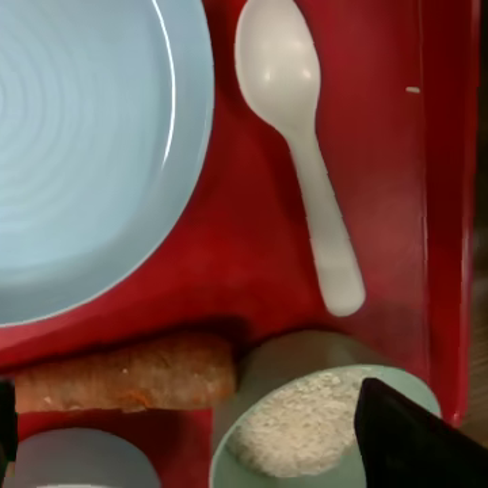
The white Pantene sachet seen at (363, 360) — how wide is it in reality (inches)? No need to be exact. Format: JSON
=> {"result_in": null}
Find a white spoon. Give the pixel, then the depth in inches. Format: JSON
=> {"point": [305, 155], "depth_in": 7}
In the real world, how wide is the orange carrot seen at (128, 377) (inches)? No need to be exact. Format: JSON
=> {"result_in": 1}
